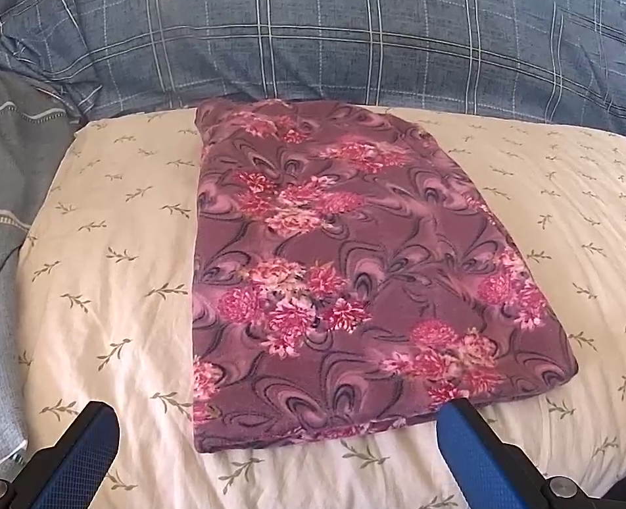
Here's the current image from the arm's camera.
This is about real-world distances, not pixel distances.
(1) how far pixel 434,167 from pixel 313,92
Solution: 27.6 cm or so.
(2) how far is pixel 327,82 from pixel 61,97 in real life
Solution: It's about 39.9 cm.
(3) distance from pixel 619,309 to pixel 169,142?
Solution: Looks like 50.0 cm.
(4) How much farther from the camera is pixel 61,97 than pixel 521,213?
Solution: Roughly 12.0 cm farther from the camera.
